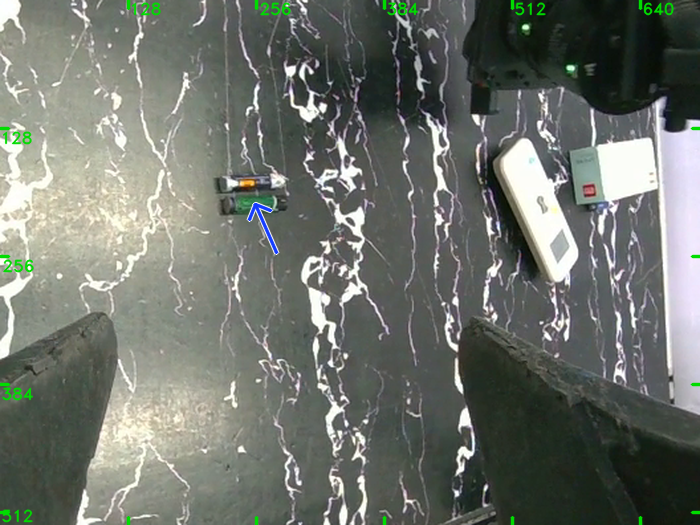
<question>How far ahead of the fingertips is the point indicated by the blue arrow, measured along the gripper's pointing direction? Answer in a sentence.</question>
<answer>Along the gripper's pointing direction, the point indicated by the blue arrow lies ahead of the fingertips by 171 millimeters.</answer>
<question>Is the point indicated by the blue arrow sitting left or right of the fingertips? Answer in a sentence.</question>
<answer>To reach the point indicated by the blue arrow, the hand has to go left.</answer>
